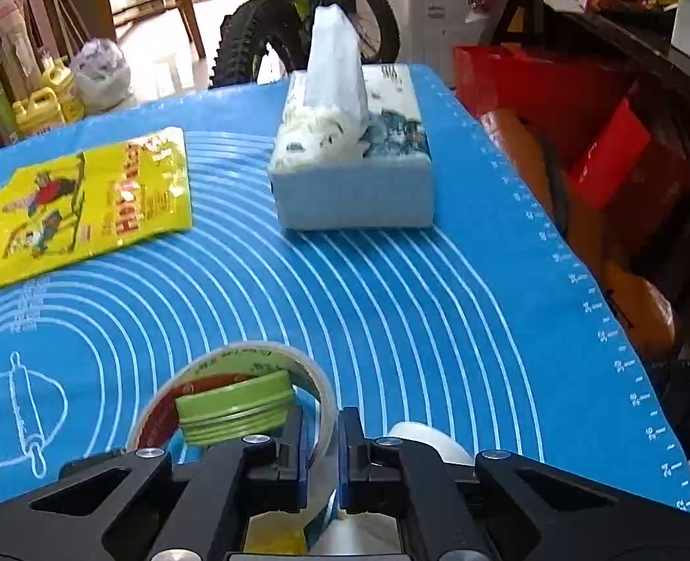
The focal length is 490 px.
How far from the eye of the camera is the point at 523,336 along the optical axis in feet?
0.772

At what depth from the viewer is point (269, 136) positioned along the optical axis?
0.382m

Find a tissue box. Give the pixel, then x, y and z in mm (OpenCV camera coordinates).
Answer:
(356, 164), at (6, -63, 260)

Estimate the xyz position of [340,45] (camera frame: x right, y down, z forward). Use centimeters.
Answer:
(-0.1, -13.7, 26.2)

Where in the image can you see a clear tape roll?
(255,367)

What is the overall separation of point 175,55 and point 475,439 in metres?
2.099

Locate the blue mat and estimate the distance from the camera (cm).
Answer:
(392,308), 25.3 cm

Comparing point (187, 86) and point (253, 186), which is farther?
point (187, 86)

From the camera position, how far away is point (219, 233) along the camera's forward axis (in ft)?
0.996

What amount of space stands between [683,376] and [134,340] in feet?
1.654

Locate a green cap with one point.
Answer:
[235,409]

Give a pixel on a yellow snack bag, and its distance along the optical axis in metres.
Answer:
(78, 206), 0.329 metres

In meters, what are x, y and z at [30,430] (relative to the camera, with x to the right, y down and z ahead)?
(-0.164, 0.077, 0.208)

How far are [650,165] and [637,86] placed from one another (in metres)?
0.186

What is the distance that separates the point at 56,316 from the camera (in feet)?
0.864

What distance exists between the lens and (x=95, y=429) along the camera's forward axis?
210mm

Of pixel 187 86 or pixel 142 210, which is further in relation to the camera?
pixel 187 86

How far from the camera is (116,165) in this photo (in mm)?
361

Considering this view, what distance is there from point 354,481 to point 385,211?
209 millimetres

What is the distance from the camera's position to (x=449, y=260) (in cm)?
27.5

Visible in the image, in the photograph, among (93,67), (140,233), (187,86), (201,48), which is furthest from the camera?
(201,48)

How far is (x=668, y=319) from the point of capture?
55.6 centimetres
